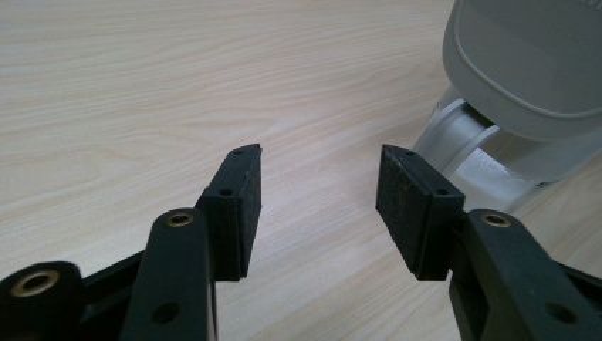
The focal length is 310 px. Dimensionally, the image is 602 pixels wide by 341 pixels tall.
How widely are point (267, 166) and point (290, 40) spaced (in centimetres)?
18.8

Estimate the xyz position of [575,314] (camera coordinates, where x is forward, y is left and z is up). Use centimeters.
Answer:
(4.9, -4.4, -2.3)

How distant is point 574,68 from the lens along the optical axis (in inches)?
4.06

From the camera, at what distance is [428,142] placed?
0.487 feet

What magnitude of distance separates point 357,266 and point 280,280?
46mm

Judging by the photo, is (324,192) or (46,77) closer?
(324,192)

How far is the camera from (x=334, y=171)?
225mm

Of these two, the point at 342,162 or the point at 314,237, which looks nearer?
the point at 314,237

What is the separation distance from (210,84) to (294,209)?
140 millimetres

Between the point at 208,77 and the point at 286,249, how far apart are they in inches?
6.82

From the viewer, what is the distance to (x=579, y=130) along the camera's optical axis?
0.351 feet

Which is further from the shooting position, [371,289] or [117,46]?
[117,46]

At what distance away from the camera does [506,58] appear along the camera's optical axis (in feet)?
0.392

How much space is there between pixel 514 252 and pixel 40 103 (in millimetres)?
284

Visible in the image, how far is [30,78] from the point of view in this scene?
23.0 cm

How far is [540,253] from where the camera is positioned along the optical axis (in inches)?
2.45

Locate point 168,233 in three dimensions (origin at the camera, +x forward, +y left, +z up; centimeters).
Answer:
(7.0, 3.0, -1.4)

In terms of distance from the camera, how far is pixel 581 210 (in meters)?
0.244

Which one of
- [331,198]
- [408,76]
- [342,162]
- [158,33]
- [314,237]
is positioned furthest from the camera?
[408,76]

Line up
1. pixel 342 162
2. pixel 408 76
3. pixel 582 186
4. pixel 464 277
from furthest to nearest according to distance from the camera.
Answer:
pixel 408 76 → pixel 582 186 → pixel 342 162 → pixel 464 277

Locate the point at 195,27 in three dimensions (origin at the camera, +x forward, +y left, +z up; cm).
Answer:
(32.3, 11.2, 15.1)

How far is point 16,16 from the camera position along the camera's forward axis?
0.279 meters

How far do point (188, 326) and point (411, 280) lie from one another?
0.161 meters
